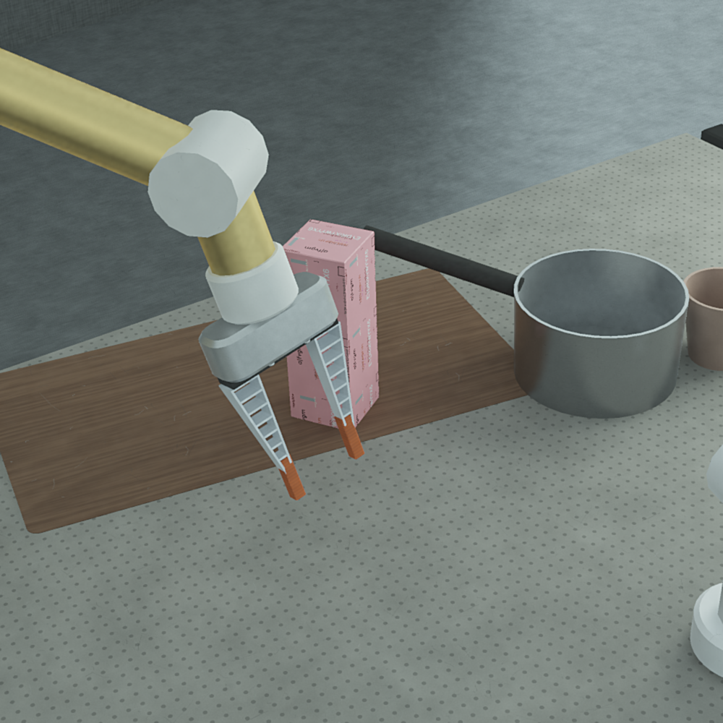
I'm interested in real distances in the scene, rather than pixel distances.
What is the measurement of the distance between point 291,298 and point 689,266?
2.340 ft

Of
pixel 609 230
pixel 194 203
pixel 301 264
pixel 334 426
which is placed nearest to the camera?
pixel 194 203

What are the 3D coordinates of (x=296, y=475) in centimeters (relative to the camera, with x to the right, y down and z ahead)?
(-5.1, 8.9, 108.3)

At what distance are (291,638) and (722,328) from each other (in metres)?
0.55

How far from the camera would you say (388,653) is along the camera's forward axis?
109.6 centimetres

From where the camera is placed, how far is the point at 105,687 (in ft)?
3.53

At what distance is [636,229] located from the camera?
1659 millimetres

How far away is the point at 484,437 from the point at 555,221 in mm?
446

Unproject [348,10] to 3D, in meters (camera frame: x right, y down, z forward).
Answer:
(-0.038, -1.041, 4.101)

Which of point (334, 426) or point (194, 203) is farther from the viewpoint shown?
point (334, 426)

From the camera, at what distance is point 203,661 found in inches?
43.13

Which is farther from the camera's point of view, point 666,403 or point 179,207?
point 666,403

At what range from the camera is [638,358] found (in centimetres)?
130.8

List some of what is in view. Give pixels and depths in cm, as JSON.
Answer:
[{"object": "box", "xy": [356, 317], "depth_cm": 128.7}]

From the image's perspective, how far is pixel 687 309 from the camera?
4.558 ft

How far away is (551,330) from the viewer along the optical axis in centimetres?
130.9

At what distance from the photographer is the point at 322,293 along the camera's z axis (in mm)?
1038

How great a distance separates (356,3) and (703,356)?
297.1 centimetres
